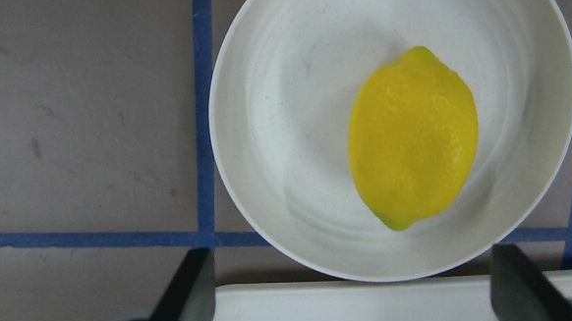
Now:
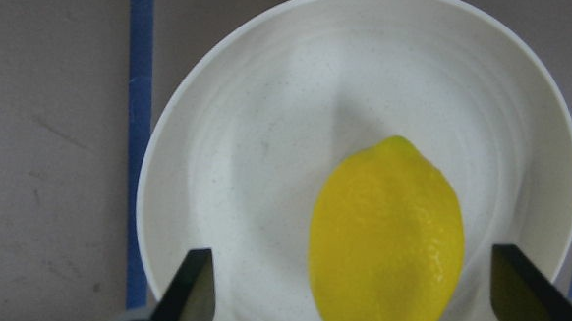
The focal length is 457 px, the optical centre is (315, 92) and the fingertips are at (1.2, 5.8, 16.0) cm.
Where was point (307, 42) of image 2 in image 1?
out of view
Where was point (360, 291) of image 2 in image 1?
[394, 164]
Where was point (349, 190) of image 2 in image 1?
[382, 87]
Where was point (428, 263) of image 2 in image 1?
[449, 139]
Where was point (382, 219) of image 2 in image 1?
[411, 105]
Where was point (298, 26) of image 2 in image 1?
out of view
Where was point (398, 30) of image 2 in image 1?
out of view
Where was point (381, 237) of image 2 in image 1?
[410, 120]
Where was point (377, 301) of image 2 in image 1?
[409, 174]
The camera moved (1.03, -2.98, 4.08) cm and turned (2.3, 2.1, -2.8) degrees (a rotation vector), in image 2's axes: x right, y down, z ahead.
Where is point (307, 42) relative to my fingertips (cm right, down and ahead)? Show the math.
In image 1: out of view, so can't triangulate
Depth by eye ≈ 20.2 cm
Right of the camera = (x - centre x) × depth / focal length = (307 - 315) × 20.2 / 457 = -0.4 cm
Down from the camera = (y - centre y) × depth / focal length = (42 - 92) × 20.2 / 457 = -2.2 cm
From the fingertips = (right, down, depth) - fingertips = (-0.4, -2.2, 20.2) - (1.2, 5.8, 16.0) = (-1.6, -8.0, 4.2) cm
Would the fingertips close on that exact spot? no
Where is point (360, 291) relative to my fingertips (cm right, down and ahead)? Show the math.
In image 1: (394, 164)
Lens distortion: small
Without the rotation = (394, 164) rotated by (-2.3, -2.1, 2.8) degrees = (373, 186)
Shift in y = 186 - 291 = -105 px
Pixels from centre = 186 - 92 = 94 px
Depth = (focal length × move down - pixels from centre × move ahead) / shift = (457 × (-2.98) - 94 × 4.08) / (-105) = (-1361.86 - 383.52) / (-105) = -1745.38 / (-105) = 16.6 cm
Right of the camera = (x - centre x) × depth / focal length = (360 - 315) × 16.6 / 457 = 1.6 cm
Down from the camera = (y - centre y) × depth / focal length = (291 - 92) × 16.6 / 457 = 7.2 cm
From the fingertips = (right, down, depth) - fingertips = (1.6, 7.2, 16.6) - (1.2, 5.8, 16.0) = (0.4, 1.4, 0.6) cm
Would the fingertips close on that exact spot? maybe
